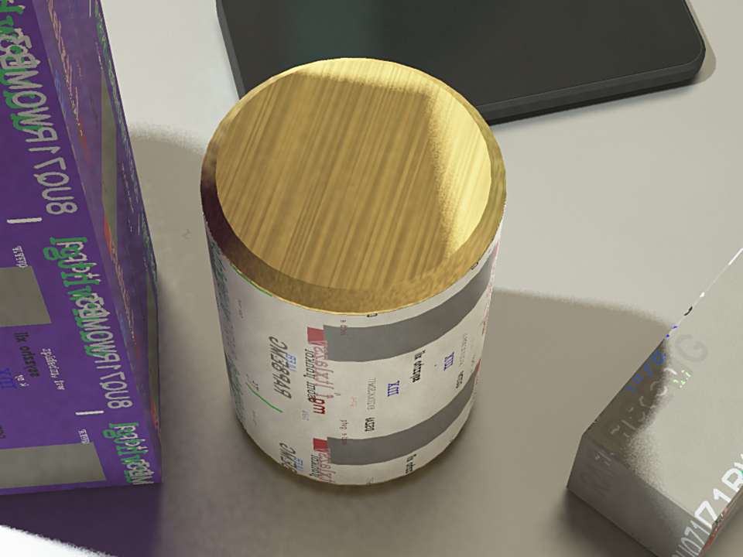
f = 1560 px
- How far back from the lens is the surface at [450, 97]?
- The camera's distance to the surface at [450, 97] comes out to 38.4 cm.
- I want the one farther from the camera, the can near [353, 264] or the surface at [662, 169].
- Between the can near [353, 264] and the surface at [662, 169], the more distant from the lens is the surface at [662, 169].
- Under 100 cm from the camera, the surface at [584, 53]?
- Yes.
